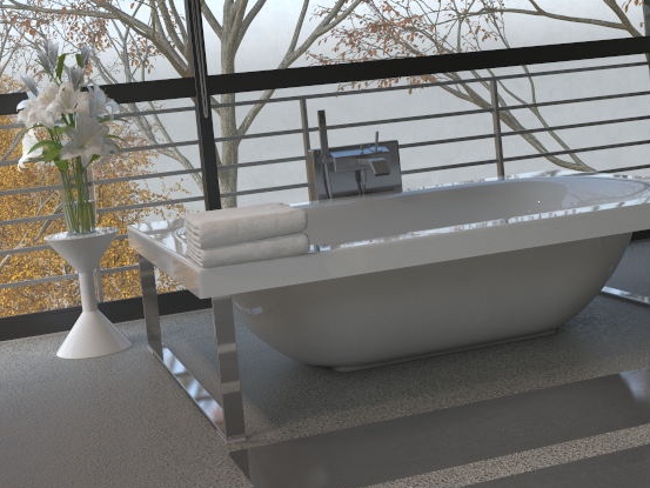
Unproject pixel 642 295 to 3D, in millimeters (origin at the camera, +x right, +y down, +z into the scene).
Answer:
(1300, 208, 4344)

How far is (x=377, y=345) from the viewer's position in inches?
138

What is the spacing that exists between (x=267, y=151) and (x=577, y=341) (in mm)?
3071

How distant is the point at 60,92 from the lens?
403 cm

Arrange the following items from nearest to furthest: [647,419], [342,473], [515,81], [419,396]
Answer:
[342,473] → [647,419] → [419,396] → [515,81]

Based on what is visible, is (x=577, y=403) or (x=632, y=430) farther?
(x=577, y=403)

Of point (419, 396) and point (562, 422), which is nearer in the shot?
point (562, 422)

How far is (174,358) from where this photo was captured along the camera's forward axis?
395 centimetres

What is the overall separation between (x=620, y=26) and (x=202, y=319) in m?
16.6

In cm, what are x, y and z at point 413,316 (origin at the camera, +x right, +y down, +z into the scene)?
(29, 24, 346)

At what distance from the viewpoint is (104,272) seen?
7.75 meters

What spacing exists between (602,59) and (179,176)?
3.16m

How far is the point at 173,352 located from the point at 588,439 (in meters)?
1.86

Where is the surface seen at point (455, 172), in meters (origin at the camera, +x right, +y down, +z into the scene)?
(0.85, -0.47, 6.82)

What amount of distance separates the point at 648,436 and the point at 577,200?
1.64m

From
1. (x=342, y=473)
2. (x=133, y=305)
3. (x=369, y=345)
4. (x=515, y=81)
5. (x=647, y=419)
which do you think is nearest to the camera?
(x=342, y=473)

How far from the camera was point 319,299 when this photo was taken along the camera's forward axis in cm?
333

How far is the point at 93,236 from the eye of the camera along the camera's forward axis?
411cm

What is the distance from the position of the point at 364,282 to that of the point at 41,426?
43.8 inches

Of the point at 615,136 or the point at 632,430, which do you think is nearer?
the point at 632,430

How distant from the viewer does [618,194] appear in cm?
403

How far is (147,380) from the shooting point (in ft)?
12.3

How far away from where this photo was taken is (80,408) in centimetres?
348
